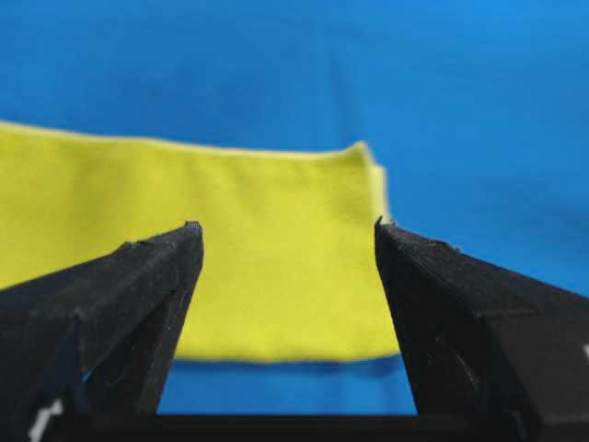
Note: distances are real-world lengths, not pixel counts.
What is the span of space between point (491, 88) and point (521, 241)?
0.426ft

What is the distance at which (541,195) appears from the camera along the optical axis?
1.232 feet

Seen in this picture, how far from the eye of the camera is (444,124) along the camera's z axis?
40.5cm

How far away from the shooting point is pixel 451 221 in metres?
0.361

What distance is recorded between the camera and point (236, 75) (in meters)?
0.422

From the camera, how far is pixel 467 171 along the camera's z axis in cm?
38.3

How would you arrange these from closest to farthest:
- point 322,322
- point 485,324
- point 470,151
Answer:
point 485,324 < point 322,322 < point 470,151

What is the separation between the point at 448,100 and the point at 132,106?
221 millimetres

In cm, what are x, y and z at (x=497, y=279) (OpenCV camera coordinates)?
(4.1, 1.2, 11.2)

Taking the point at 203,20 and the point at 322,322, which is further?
the point at 203,20

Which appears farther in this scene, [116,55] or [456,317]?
[116,55]

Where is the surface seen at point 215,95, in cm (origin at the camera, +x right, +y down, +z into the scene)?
(-4.7, -8.5, 40.8)

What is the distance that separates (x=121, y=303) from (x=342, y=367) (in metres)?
0.227

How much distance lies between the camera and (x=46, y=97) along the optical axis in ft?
1.300

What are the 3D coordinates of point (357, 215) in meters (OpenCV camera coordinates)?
(0.044, -0.001, 0.352)

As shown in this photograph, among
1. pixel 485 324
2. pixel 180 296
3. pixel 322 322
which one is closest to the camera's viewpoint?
pixel 485 324

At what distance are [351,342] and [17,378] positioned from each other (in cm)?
23.5

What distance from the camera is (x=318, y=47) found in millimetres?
445

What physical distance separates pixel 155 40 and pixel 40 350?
1.263 ft

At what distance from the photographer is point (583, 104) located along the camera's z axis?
423 millimetres

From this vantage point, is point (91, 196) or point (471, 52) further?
point (471, 52)

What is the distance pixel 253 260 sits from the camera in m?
0.326
